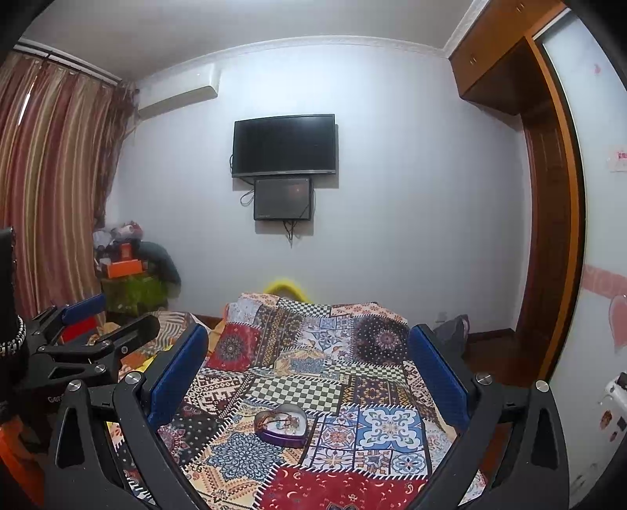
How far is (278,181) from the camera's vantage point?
5.137 ft

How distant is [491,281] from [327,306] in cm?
150.9

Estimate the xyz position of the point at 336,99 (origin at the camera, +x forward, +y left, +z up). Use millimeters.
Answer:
(1491, -227, 1170)

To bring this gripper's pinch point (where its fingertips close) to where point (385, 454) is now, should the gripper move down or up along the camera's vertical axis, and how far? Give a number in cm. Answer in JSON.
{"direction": "down", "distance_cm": 29.7}

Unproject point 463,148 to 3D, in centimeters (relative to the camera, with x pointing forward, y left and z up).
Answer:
(142.9, -121.3, 85.6)

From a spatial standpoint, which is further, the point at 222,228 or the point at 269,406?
the point at 222,228

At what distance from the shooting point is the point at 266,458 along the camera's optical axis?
0.291 metres

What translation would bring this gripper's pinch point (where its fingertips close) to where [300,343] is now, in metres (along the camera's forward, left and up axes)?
(0.680, 0.020, -0.254)

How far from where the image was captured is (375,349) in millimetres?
813

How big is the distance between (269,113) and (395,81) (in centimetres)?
101.2

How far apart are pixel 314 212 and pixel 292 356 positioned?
1.108 metres

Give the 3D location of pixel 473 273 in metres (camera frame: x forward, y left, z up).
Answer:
(1.575, -1.325, -0.112)

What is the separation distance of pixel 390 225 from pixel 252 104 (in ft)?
4.514

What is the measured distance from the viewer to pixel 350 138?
5.028 ft

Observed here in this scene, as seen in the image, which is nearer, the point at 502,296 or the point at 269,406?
the point at 269,406

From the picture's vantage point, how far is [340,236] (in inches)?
65.13

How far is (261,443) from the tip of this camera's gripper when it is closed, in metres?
0.363

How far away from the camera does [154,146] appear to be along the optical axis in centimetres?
169.5

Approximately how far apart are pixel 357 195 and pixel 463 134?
1.050 meters

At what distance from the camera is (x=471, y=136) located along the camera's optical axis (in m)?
1.400

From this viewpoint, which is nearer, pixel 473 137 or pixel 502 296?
pixel 473 137

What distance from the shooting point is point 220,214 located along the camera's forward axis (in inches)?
67.85

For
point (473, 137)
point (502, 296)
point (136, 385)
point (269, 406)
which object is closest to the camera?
point (136, 385)

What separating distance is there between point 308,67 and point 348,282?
1704mm

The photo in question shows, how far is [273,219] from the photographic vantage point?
163.0 centimetres

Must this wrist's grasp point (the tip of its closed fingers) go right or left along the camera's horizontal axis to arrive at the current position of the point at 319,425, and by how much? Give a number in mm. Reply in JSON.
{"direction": "right", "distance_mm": 26}

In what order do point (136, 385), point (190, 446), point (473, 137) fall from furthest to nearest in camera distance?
point (473, 137)
point (190, 446)
point (136, 385)
